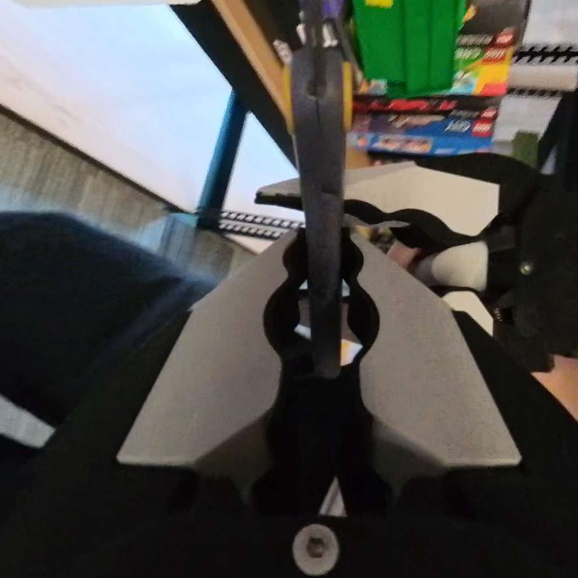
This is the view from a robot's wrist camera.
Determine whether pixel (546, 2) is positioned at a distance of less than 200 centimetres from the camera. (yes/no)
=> Yes
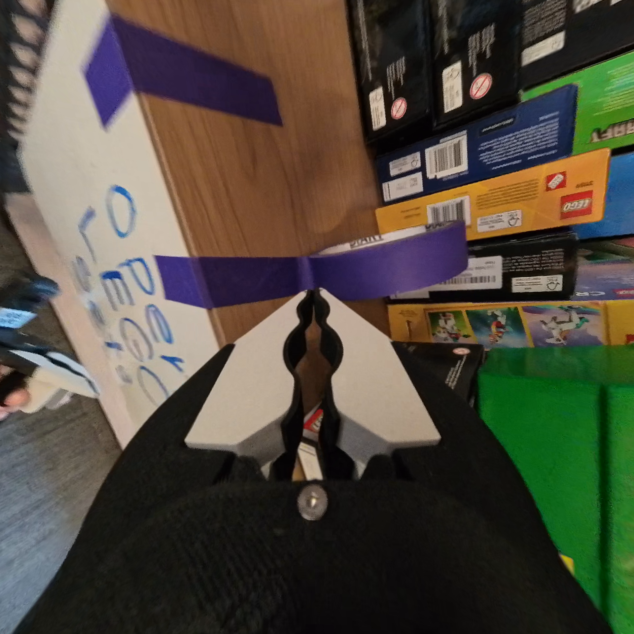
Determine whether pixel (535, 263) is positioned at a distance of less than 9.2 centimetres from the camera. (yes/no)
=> No
